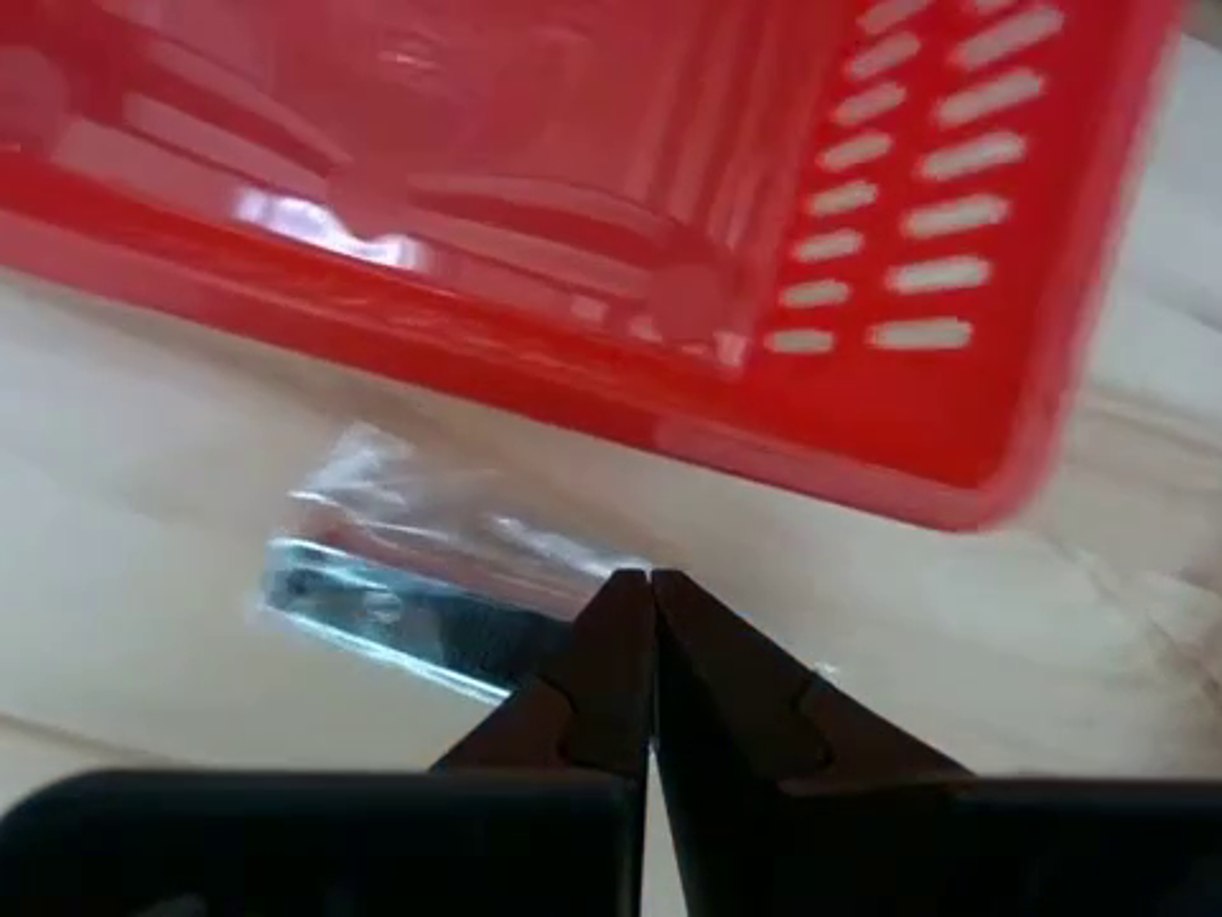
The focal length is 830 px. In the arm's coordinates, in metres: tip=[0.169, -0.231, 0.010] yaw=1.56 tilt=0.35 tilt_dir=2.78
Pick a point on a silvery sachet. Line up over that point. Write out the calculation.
Silvery sachet: pixel (423, 592)
Going straight down, the gripper lands at: (621, 576)
Gap right in the picture: about -0.030 m
Gap up in the picture: about -0.002 m
Picture right, in the arm's axes = (cos(yaw), sin(yaw)) = (cos(1.56), sin(1.56)) = (0.011, 1.000)
Picture up, in the arm's axes = (-sin(yaw), cos(yaw)) = (-1.000, 0.011)
Move = gap right * picture right + gap up * picture up = -0.030 * (0.011, 1.000) + (-0.002) * (-1.000, 0.011) = (0.002, -0.030) m
Goal = tip + move = (0.169, -0.231) + (0.002, -0.030) = (0.171, -0.261) m
Length of the move = sqrt(0.002^2 + (-0.030)^2) = 0.030 m
Lined up before the move (within 0.02 m)? 0.030 >= 0.02, so no
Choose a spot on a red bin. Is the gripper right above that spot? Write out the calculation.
Red bin: pixel (518, 177)
Going straight down, the gripper lands at: (621, 576)
Gap right in the picture: about -0.017 m
Gap up in the picture: about 0.060 m
Picture right, in the arm's axes = (cos(yaw), sin(yaw)) = (cos(1.56), sin(1.56)) = (0.011, 1.000)
Picture up, in the arm's axes = (-sin(yaw), cos(yaw)) = (-1.000, 0.011)
Move = gap right * picture right + gap up * picture up = -0.017 * (0.011, 1.000) + 0.060 * (-1.000, 0.011) = (-0.060, -0.016) m
Goal = tip + move = (0.169, -0.231) + (-0.060, -0.016) = (0.109, -0.247) m
Length of the move = sqrt((-0.060)^2 + (-0.016)^2) = 0.062 m
Lined up (within 0.02 m)? 0.062 >= 0.02, so no
